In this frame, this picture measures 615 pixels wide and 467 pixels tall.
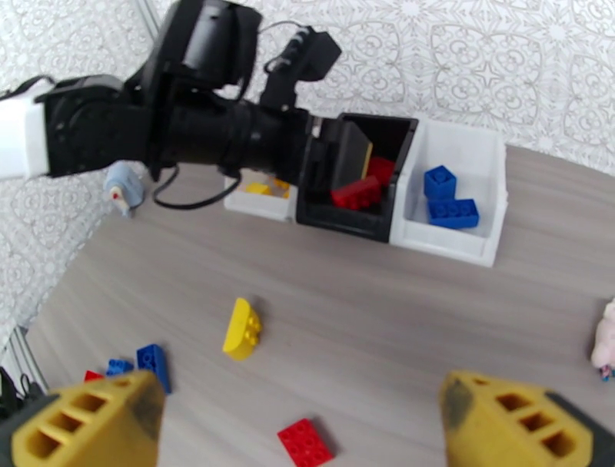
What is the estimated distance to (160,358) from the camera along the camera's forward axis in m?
0.337

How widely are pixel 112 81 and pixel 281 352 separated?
0.960ft

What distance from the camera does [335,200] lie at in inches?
16.77

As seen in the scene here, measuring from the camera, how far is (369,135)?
448 millimetres

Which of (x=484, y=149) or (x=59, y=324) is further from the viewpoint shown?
(x=59, y=324)

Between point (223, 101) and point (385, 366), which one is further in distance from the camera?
point (385, 366)

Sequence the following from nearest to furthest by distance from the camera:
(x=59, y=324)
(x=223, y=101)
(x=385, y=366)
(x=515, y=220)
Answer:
(x=223, y=101), (x=385, y=366), (x=515, y=220), (x=59, y=324)

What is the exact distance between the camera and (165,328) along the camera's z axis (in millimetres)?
378

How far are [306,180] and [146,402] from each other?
7.98 inches

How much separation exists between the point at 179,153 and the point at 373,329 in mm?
244

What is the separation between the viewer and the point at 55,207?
54.3 centimetres

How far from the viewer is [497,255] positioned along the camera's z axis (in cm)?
32.4

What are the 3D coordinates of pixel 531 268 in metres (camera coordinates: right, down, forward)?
(0.265, 0.038, 0.298)

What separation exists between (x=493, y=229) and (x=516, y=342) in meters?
0.120

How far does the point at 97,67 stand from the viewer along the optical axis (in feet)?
1.741

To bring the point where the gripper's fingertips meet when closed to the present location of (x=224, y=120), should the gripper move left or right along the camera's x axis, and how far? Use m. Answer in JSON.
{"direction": "left", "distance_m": 0.059}

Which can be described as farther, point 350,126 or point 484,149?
point 484,149

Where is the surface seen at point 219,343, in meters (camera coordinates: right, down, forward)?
(-0.098, 0.124, 0.347)

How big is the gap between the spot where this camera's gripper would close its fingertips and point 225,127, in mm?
187

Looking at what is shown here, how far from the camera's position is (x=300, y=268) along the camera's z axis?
0.388m

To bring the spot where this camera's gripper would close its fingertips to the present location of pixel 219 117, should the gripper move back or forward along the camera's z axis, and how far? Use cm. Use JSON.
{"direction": "forward", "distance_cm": 12.1}

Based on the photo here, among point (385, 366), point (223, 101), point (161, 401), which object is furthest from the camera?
point (385, 366)

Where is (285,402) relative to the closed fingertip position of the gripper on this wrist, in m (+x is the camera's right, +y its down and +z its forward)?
(-0.021, 0.115, 0.196)

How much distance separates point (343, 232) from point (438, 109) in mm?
317

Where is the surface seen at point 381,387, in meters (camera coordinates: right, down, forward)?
(0.073, 0.143, 0.272)

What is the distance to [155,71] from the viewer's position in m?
0.163

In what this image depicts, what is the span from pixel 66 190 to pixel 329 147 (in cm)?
63.5
